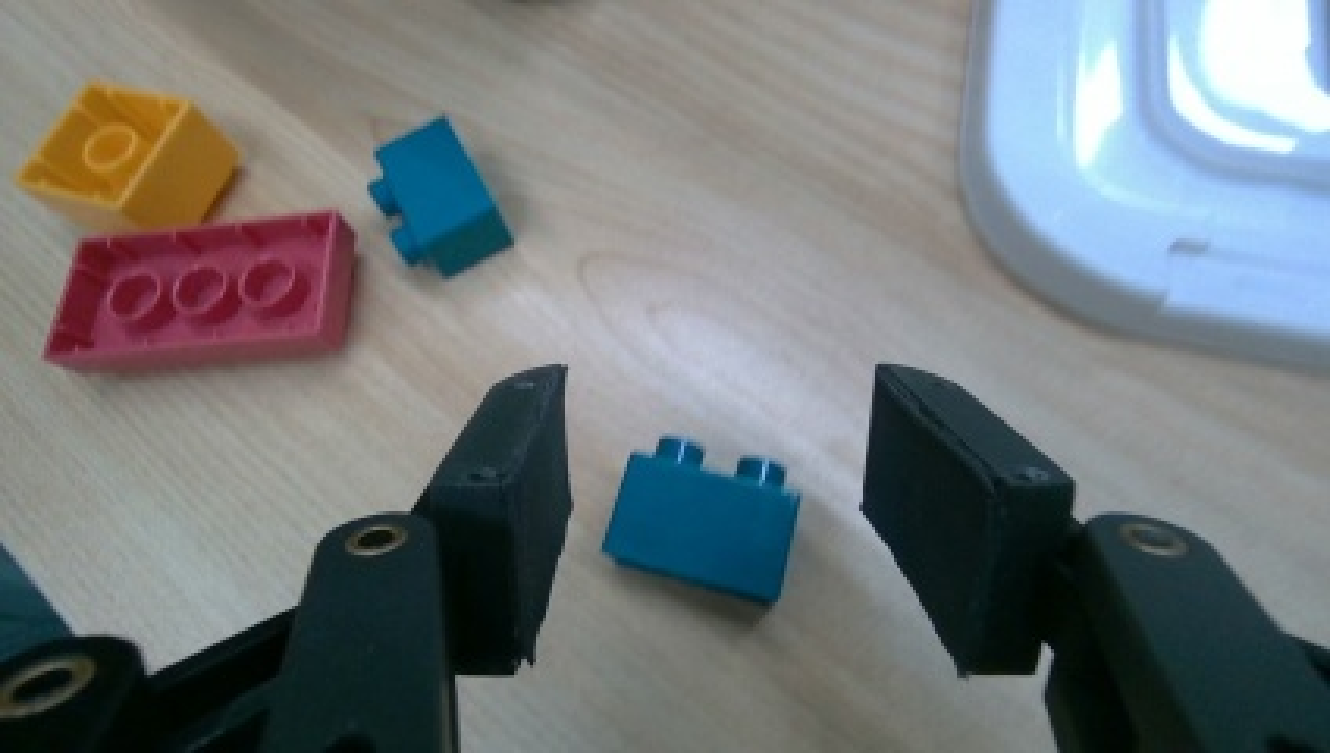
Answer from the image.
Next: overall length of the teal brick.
~3 cm.
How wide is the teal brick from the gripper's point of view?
~2 cm.
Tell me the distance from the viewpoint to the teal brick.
~12 cm.
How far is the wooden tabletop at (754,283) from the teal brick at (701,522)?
~6 cm.
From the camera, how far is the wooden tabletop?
~15 cm.
